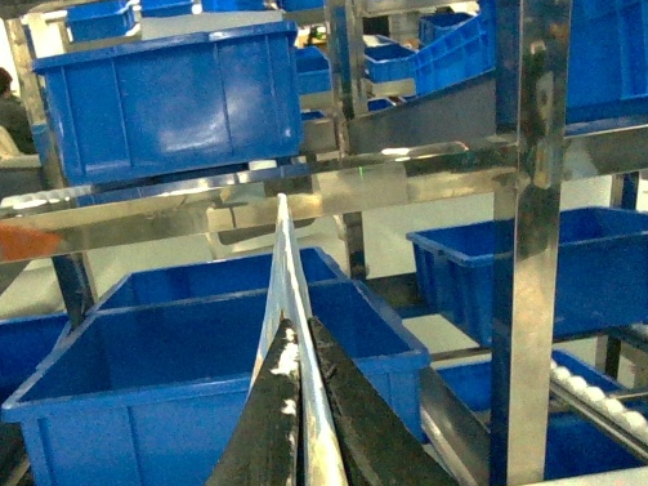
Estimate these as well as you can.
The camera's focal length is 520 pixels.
<question>How long is the large blue bin located at column 192, row 101 from one end to the other? No need to be exact.</question>
<answer>That's around 323 mm.</answer>
<question>How wide should I open the fingers to get around the large blue bin located at column 192, row 101? No need to be exact.</question>
<answer>Close to 167 mm.</answer>
<question>How far is the large blue bin located at column 192, row 101 from me, looking through this camera? No need to be exact.</question>
<answer>676 mm or so.</answer>
